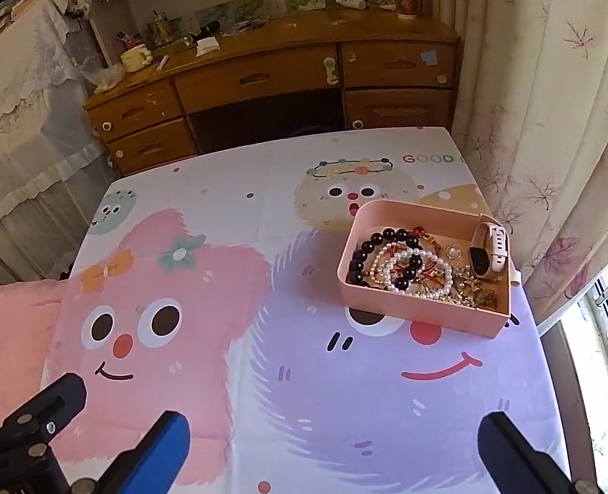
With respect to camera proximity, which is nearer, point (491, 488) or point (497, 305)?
point (491, 488)

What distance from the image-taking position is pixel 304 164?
1.794 ft

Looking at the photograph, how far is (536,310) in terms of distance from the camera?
57.1cm

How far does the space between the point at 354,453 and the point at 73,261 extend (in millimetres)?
1613

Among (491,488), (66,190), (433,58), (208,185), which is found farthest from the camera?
(66,190)

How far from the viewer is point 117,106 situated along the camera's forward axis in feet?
3.15

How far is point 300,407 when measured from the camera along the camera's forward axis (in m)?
0.31

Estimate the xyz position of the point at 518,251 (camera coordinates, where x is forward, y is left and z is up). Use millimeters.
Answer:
(741, -527, 10)

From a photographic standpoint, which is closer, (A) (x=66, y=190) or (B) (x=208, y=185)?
(B) (x=208, y=185)

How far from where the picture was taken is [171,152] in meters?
1.13

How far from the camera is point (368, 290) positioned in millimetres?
329

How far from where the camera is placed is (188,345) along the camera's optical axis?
37.3 centimetres

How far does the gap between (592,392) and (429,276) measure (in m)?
0.59

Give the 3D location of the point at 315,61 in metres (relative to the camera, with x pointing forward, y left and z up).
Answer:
(0.893, -0.020, 0.542)

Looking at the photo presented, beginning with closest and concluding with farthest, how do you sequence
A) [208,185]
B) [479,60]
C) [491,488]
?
1. [491,488]
2. [208,185]
3. [479,60]

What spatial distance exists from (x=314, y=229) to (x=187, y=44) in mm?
1059

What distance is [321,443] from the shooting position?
0.922ft

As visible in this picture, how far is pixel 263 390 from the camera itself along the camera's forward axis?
32.5cm

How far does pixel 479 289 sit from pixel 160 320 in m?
0.38

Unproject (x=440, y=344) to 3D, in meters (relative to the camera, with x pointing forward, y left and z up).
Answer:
(0.323, -0.140, -0.097)

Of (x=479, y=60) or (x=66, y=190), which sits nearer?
(x=479, y=60)

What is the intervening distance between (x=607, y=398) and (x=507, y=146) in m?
0.64

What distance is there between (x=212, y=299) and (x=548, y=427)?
0.41 meters
